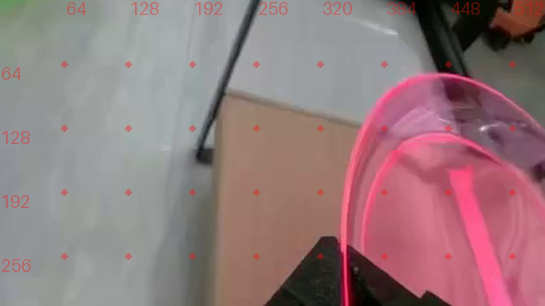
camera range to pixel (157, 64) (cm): 25
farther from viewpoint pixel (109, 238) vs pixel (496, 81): pixel (496, 81)
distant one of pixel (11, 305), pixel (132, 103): pixel (132, 103)
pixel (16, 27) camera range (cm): 23
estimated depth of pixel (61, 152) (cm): 20
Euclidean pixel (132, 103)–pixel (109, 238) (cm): 8
